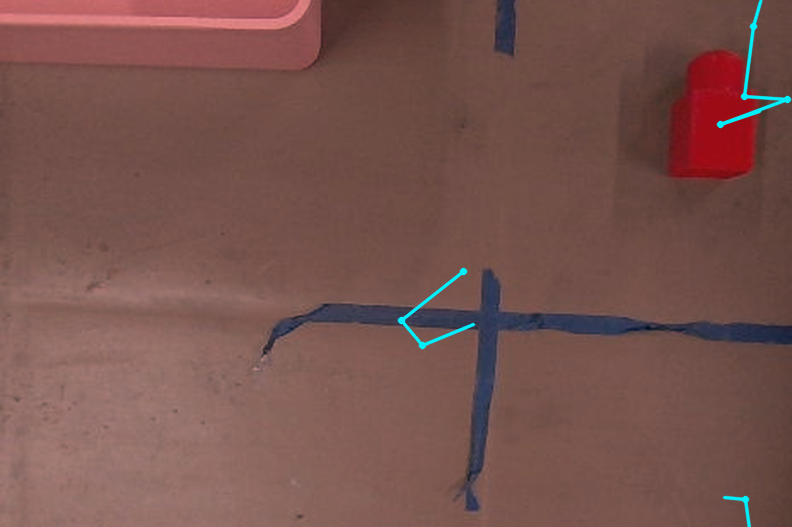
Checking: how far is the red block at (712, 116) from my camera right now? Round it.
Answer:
37 centimeters
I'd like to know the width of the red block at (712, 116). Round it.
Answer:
4 centimeters
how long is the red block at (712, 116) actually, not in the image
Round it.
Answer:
6 centimeters
